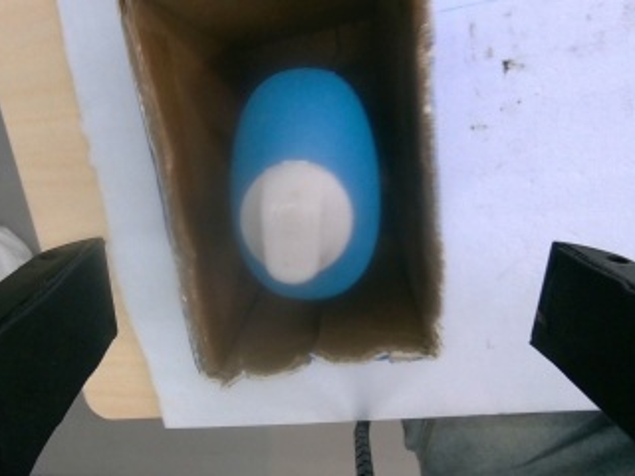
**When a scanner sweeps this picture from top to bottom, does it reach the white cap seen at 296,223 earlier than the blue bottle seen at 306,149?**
No

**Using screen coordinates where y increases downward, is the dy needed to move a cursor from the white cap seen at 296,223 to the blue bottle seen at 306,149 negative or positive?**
Negative

